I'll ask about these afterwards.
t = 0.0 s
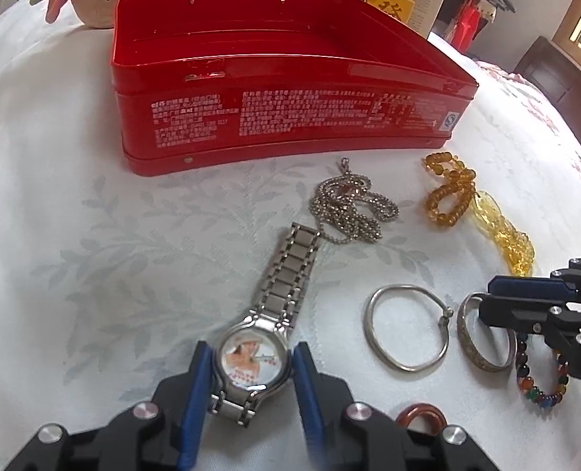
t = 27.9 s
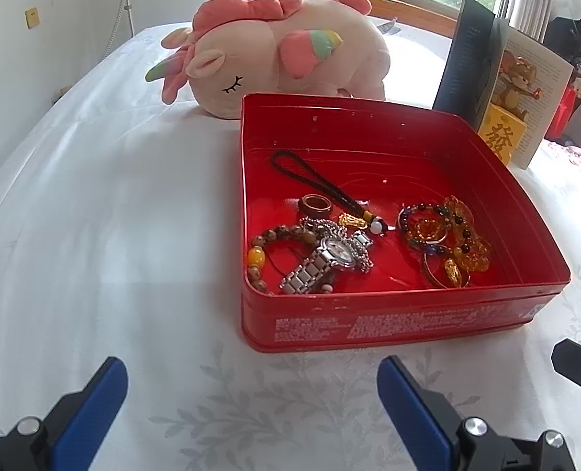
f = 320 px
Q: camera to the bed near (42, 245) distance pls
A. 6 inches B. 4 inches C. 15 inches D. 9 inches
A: D
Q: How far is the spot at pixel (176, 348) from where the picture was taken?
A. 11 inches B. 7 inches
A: B
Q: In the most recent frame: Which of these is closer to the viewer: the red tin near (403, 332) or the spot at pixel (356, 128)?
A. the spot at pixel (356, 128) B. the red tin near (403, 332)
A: B
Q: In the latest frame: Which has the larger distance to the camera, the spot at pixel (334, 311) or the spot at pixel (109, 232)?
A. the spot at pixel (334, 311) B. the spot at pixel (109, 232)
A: B
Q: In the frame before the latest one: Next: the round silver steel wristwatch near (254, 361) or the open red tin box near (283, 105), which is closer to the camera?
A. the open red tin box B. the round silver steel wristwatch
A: B
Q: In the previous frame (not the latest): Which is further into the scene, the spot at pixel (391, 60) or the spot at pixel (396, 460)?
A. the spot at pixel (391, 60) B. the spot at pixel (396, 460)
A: A
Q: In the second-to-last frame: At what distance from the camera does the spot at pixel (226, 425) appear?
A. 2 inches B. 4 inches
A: B
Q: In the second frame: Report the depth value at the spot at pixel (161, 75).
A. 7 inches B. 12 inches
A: B
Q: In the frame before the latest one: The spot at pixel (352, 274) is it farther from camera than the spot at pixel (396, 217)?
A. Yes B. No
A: B
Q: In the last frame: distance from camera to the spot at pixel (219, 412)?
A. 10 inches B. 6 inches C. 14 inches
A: B
